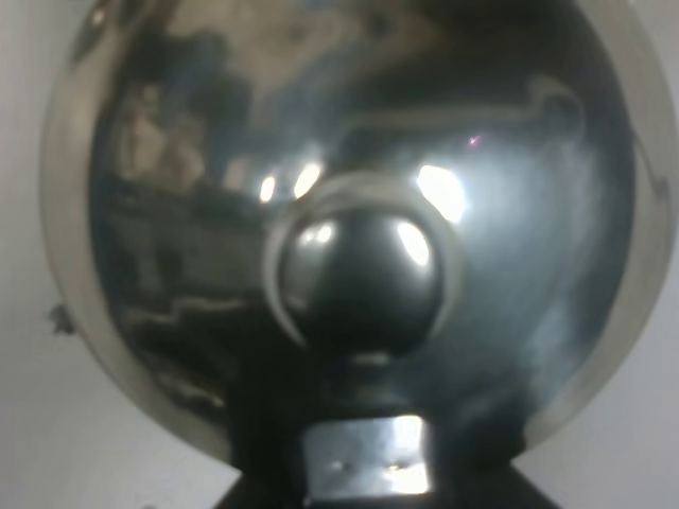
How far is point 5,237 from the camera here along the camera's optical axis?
5.81 inches

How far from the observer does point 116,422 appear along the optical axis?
187 millimetres

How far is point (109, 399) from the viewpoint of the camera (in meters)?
0.18

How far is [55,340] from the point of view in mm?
163

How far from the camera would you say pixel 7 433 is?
0.534 ft

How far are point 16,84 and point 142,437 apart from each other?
10.7 cm

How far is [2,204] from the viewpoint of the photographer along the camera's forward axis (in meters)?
0.15

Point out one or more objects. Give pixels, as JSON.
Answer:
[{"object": "teapot", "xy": [350, 212]}]

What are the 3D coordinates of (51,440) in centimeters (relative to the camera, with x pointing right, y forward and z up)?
(-7.7, 17.3, -4.9)

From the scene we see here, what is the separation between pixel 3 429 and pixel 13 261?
4.5 cm

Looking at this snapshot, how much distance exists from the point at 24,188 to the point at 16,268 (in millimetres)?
19

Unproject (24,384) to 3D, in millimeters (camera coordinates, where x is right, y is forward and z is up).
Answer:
(-78, 161, -32)

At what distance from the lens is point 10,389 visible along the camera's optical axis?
0.16 m

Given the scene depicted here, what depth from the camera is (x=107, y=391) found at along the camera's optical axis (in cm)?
18.0

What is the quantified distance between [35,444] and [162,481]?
52 millimetres
